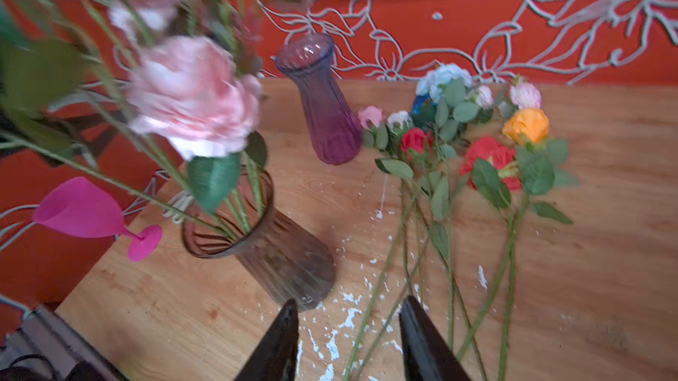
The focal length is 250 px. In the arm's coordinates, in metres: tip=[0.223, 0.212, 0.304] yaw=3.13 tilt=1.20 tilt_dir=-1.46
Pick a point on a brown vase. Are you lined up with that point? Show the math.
Brown vase: at (281, 253)
Spot straight below the gripper: (415, 370)
Gap right in the picture ≈ -0.123 m
Gap up in the picture ≈ 0.095 m
Picture right, in the arm's axes = (cos(yaw), sin(yaw)) = (cos(3.13), sin(3.13)) = (-1.000, 0.012)
Picture up, in the arm's axes = (-sin(yaw), cos(yaw)) = (-0.012, -1.000)
Move = gap right × picture right + gap up × picture up = -0.123 × (-1.000, 0.012) + 0.095 × (-0.012, -1.000) = (0.122, -0.096) m
New position = tip + move = (0.223, 0.212) + (0.122, -0.096) = (0.345, 0.116) m
Distance to move = √(0.122² + (-0.096)²) = 0.155 m
Lined up (within 0.02 m)? 0.155 ≥ 0.02, so no
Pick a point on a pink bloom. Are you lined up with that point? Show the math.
Pink bloom: at (199, 106)
Spot straight below the gripper: (415, 370)
Gap right in the picture ≈ -0.079 m
Gap up in the picture ≈ 0.096 m
Picture right, in the arm's axes = (cos(yaw), sin(yaw)) = (cos(3.13), sin(3.13)) = (-1.000, 0.012)
Picture up, in the arm's axes = (-sin(yaw), cos(yaw)) = (-0.012, -1.000)
Move = gap right × picture right + gap up × picture up = -0.079 × (-1.000, 0.012) + 0.096 × (-0.012, -1.000) = (0.078, -0.097) m
New position = tip + move = (0.223, 0.212) + (0.078, -0.097) = (0.301, 0.115) m
Distance to move = √(0.078² + (-0.097)²) = 0.124 m
Lined up (within 0.02 m)? 0.124 ≥ 0.02, so no
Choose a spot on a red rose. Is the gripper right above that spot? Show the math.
Red rose: at (486, 149)
Spot straight below the gripper: (415, 370)
Gap right in the picture ≈ 0.164 m
Gap up in the picture ≈ 0.267 m
Picture right, in the arm's axes = (cos(yaw), sin(yaw)) = (cos(3.13), sin(3.13)) = (-1.000, 0.012)
Picture up, in the arm's axes = (-sin(yaw), cos(yaw)) = (-0.012, -1.000)
Move = gap right × picture right + gap up × picture up = 0.164 × (-1.000, 0.012) + 0.267 × (-0.012, -1.000) = (-0.167, -0.265) m
New position = tip + move = (0.223, 0.212) + (-0.167, -0.265) = (0.056, -0.053) m
Distance to move = √((-0.167)² + (-0.265)²) = 0.313 m
Lined up (within 0.02 m)? 0.313 ≥ 0.02, so no
